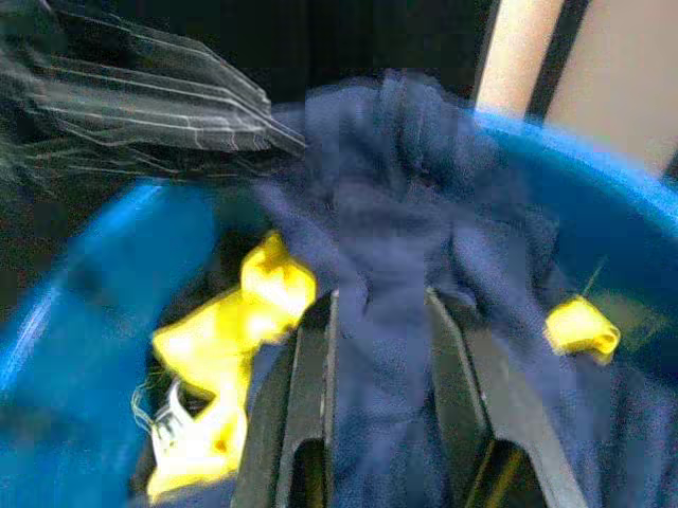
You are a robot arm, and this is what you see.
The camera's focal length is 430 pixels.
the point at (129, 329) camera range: 23.0 cm
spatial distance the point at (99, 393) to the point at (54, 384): 2.7 cm
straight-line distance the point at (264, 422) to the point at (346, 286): 13.4 cm
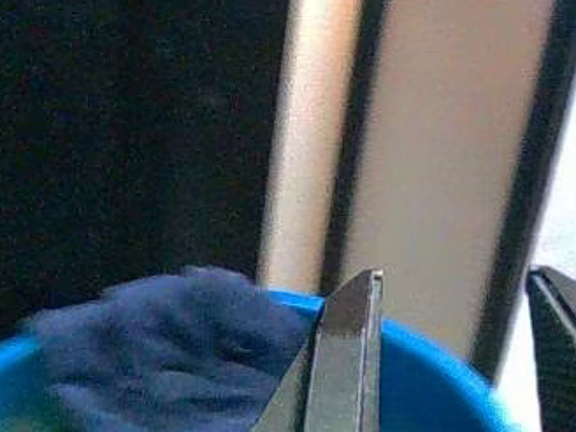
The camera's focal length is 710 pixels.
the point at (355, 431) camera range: 7.4 cm
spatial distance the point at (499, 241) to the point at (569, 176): 16.1 cm
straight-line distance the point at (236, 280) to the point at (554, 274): 32.9 cm
